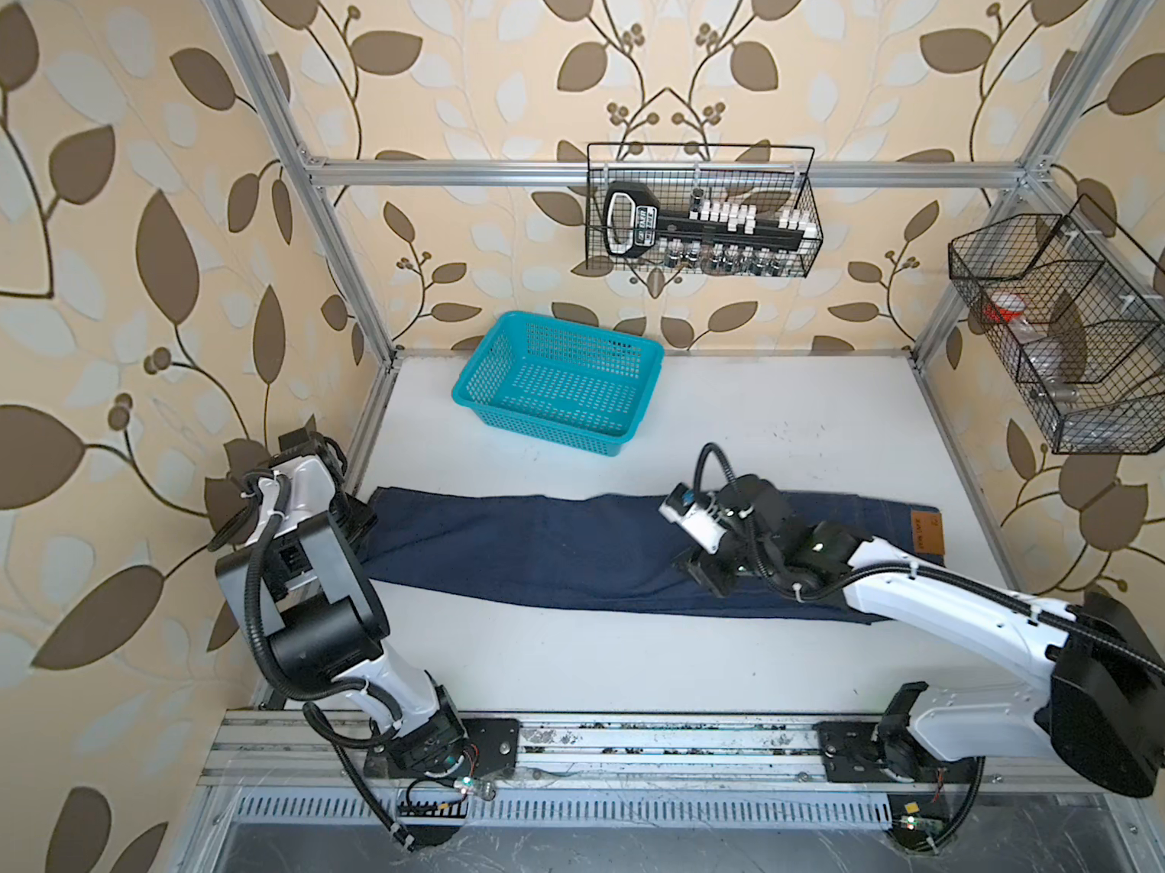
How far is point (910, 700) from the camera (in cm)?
66.5
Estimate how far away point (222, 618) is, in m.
0.769
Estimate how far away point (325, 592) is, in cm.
47.2
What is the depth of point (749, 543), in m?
0.653
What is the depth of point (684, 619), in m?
0.863
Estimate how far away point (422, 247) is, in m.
1.069
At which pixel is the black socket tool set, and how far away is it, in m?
(702, 237), 0.860 m
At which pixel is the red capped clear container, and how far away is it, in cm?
(1007, 307), 82.4 cm
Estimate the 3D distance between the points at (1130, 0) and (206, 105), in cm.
122.4
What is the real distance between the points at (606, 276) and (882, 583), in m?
0.771
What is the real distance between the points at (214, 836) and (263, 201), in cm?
86.3
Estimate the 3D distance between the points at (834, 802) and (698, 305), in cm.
85.3
